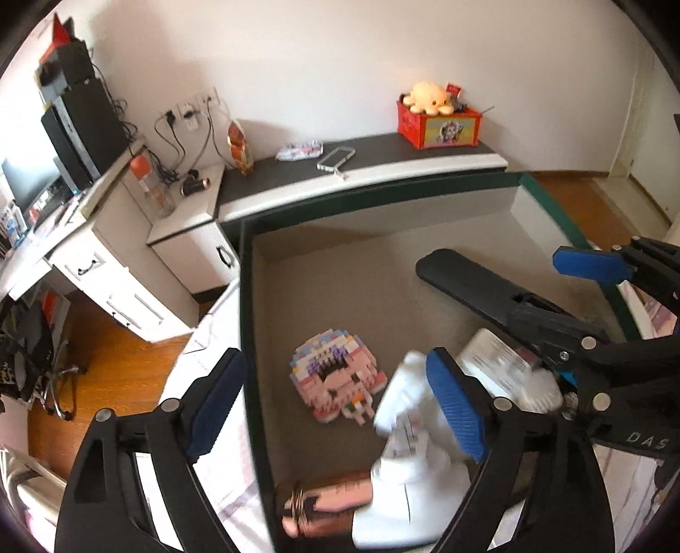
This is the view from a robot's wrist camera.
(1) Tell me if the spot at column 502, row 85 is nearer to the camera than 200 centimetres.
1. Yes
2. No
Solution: 1
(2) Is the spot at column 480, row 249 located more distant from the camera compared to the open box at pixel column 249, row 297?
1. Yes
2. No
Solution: 1
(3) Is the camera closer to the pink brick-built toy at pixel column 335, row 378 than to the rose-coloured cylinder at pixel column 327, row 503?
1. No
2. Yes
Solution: 1
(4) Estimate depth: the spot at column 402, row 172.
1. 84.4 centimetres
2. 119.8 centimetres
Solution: 1
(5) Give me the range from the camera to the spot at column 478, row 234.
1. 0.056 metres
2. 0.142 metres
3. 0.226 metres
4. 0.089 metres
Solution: 3
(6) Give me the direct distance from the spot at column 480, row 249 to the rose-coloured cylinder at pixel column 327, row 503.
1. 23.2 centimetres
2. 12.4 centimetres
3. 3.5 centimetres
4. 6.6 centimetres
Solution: 1
